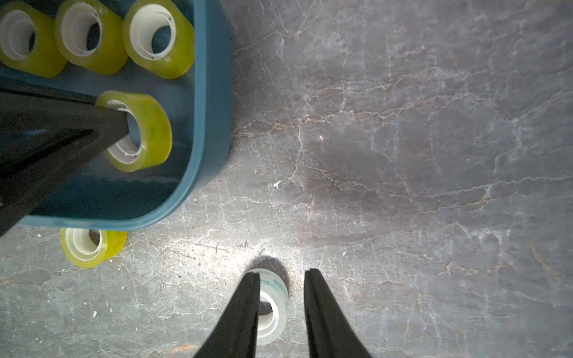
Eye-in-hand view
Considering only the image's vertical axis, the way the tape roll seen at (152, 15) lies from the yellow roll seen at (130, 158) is up.
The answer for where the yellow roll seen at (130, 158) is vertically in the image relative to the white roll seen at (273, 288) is up.
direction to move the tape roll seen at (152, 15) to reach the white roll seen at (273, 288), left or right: right
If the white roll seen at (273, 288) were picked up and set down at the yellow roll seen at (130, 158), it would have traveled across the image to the left.
